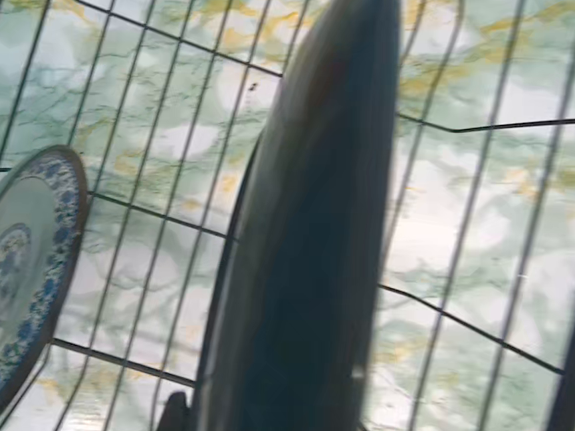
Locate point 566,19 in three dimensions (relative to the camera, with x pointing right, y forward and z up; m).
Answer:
(0.221, 0.394, 0.151)

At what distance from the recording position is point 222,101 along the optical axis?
33.2 cm

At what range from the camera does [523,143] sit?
1.290 ft

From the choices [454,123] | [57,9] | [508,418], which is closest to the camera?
[57,9]

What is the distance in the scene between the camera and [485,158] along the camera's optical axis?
1.259 feet

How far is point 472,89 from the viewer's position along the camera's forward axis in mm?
379

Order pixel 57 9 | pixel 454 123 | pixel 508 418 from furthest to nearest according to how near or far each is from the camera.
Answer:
pixel 508 418, pixel 454 123, pixel 57 9

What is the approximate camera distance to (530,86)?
0.391 metres

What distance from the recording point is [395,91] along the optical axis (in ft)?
0.226

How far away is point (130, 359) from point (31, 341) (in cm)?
7.4

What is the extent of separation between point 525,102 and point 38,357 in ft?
1.337

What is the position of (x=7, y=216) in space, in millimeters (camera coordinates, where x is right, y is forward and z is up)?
(-144, 211, -1)

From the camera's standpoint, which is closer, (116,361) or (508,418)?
(116,361)

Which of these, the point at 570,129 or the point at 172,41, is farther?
the point at 570,129

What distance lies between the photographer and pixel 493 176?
15.34 inches

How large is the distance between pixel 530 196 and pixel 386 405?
0.628 feet

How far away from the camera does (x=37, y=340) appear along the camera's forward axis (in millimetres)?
291

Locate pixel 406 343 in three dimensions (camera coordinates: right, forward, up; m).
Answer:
(0.087, 0.384, -0.090)

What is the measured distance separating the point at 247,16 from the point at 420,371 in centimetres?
29.0

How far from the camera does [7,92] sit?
293 mm

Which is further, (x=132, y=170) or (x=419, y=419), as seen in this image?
(x=419, y=419)

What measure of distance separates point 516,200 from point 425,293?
0.331ft

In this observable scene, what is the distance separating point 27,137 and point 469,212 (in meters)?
0.345
